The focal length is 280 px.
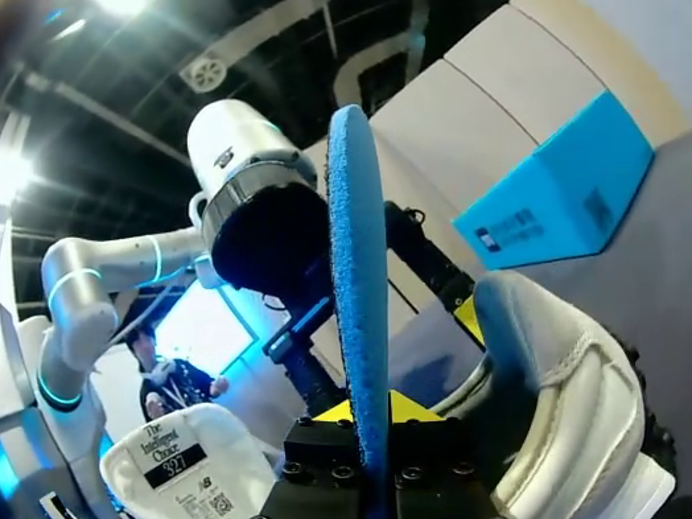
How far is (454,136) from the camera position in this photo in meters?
1.706

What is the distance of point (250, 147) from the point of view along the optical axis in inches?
8.03

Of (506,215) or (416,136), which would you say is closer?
(506,215)

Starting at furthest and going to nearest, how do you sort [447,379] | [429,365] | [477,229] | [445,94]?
[445,94] → [477,229] → [429,365] → [447,379]

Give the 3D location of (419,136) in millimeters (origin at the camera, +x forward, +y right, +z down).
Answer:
(1810, 496, -894)

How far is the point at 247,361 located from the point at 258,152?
1.942 m

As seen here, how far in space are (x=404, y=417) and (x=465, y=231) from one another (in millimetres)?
531

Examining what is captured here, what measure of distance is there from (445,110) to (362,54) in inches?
123.58

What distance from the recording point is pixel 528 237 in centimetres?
35.1

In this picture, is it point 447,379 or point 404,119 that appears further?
point 404,119

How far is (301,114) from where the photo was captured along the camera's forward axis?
4.374 m

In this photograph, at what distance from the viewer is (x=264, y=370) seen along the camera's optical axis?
6.014 feet

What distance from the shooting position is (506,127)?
1545 millimetres

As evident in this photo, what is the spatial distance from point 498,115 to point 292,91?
3497 millimetres

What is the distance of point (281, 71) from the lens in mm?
3474

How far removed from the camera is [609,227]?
0.220m

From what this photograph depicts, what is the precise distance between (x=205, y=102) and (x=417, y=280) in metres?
3.828

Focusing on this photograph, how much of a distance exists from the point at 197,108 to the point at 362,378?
4437mm

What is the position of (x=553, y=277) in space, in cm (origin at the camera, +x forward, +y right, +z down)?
(28.7, 26.8, 1.7)

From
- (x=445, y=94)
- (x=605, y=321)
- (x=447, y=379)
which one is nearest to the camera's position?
(x=605, y=321)

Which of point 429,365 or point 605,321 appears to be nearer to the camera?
point 605,321

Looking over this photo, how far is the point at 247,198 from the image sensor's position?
121 mm

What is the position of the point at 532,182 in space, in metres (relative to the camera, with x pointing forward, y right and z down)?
(0.271, 0.219, -0.100)
